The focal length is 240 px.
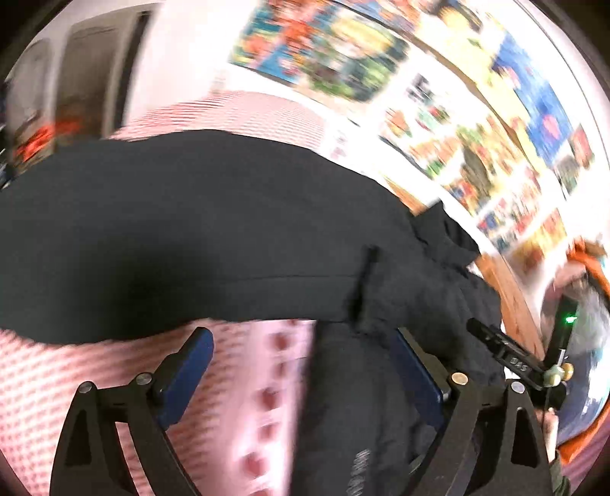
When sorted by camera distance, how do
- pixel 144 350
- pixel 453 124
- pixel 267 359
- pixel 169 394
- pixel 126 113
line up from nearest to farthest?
pixel 169 394 → pixel 144 350 → pixel 267 359 → pixel 453 124 → pixel 126 113

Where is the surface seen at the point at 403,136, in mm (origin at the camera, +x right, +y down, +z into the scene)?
(325, -408, 625)

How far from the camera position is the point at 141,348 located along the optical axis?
0.447 feet

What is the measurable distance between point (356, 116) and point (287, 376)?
728 mm

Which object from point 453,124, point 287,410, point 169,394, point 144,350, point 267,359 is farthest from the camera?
point 453,124

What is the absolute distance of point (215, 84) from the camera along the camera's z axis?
60.4cm

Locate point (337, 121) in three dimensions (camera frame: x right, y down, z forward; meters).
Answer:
(0.112, -0.449, 0.645)

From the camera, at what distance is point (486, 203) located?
683mm

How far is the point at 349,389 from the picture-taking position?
0.19 m

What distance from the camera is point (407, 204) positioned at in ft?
2.32

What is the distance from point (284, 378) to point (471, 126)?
862 millimetres

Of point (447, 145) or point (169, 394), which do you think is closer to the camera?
point (169, 394)

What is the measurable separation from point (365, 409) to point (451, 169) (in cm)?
80.2

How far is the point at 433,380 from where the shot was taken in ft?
0.23

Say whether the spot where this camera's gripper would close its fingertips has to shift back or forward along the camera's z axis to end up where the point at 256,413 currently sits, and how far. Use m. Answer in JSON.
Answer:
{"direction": "forward", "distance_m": 0.031}

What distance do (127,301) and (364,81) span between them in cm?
76.7

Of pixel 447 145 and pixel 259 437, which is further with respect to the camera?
pixel 447 145

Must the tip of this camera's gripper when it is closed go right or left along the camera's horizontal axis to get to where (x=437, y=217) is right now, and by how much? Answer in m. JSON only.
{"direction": "right", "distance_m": 0.304}

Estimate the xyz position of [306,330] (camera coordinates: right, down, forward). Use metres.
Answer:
(0.004, 0.071, 0.243)

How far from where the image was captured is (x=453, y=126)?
54.8cm

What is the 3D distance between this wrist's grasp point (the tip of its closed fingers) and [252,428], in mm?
107

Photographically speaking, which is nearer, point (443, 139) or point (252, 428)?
point (252, 428)

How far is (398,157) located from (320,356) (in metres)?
0.70

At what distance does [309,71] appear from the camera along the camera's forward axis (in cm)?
54.4

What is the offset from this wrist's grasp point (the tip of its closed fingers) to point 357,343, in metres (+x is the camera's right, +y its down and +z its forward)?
(0.063, 0.057, 0.124)

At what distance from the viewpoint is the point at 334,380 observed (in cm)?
20.1

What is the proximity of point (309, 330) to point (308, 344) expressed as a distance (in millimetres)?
17
